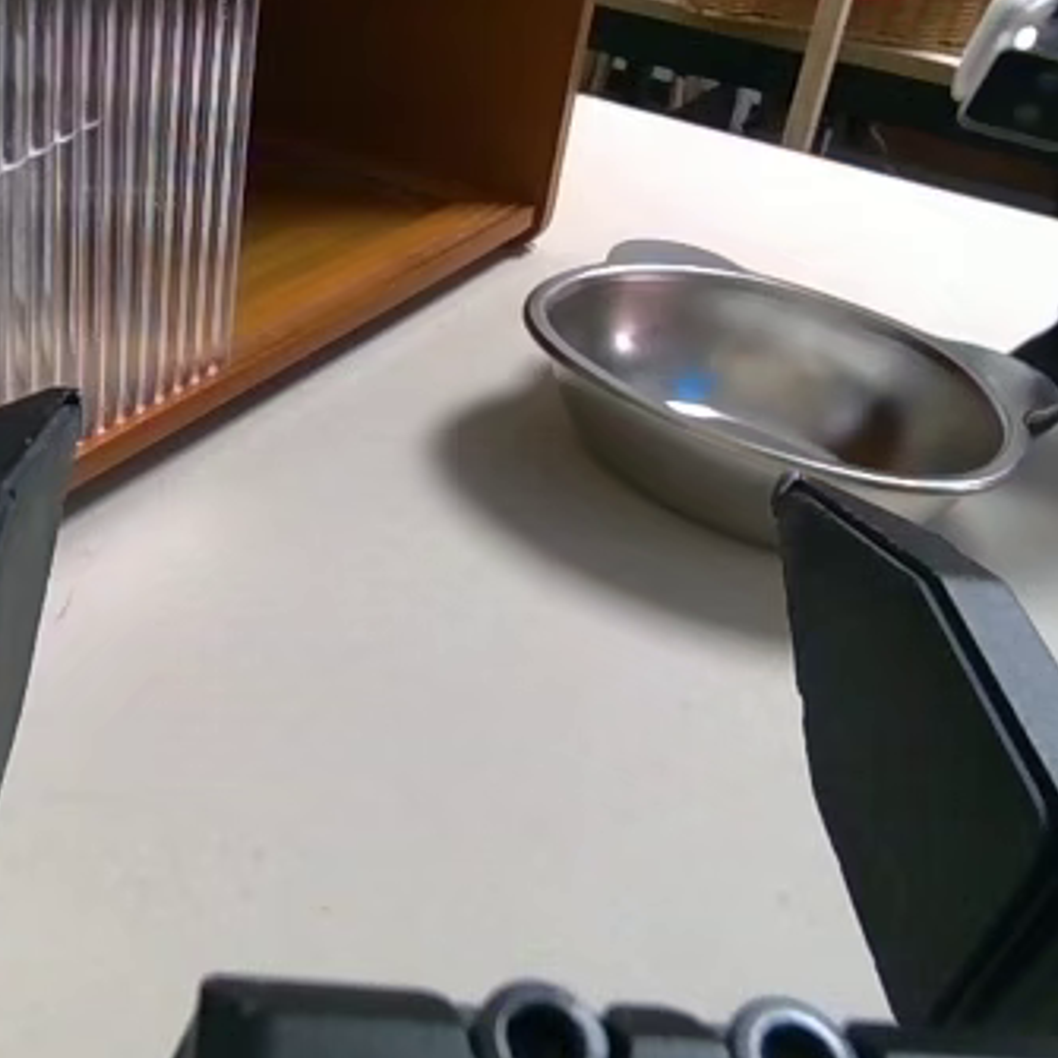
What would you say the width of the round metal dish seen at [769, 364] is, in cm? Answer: 12.8
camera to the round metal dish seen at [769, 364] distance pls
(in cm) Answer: 41.1
